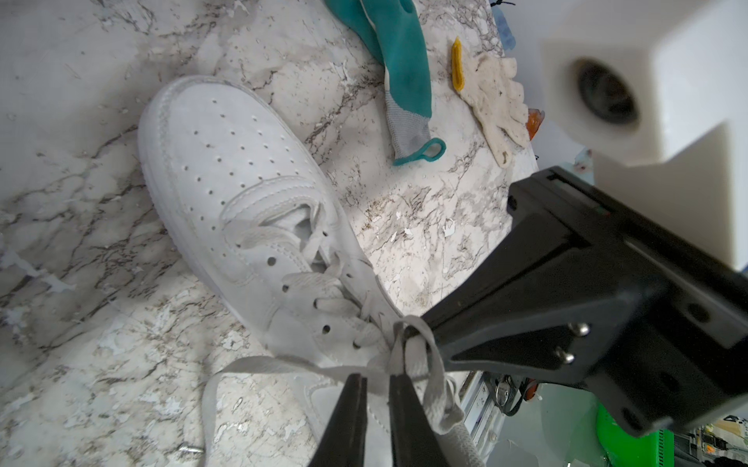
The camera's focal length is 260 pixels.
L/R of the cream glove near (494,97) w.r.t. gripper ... right
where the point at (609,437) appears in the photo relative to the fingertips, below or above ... below
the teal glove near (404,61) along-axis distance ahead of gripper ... 22.5 cm
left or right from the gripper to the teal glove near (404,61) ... right
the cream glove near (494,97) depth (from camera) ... 38.2 cm
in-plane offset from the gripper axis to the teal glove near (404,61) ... 2.5 cm right, 11.5 cm up
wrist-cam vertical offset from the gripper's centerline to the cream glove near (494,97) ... 8.8 cm up
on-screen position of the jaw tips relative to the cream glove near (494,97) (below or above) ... below
